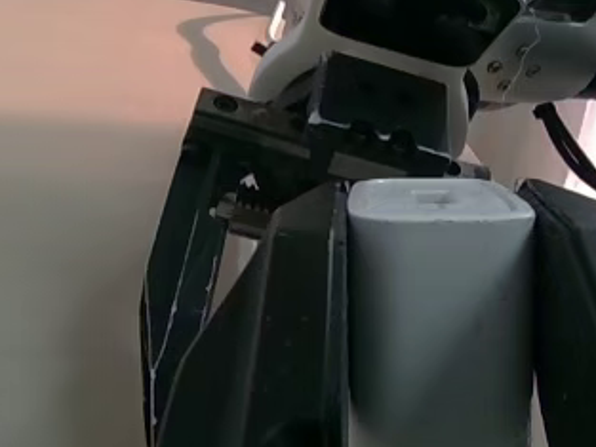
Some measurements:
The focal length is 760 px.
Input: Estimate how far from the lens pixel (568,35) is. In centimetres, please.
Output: 27.6 centimetres
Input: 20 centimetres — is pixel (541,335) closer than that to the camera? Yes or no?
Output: yes
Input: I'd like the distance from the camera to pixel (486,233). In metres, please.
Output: 0.084 metres
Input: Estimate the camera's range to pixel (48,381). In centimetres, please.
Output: 20.7 centimetres
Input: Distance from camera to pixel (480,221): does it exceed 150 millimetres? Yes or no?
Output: no
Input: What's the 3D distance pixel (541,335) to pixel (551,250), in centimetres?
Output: 1.1 centimetres
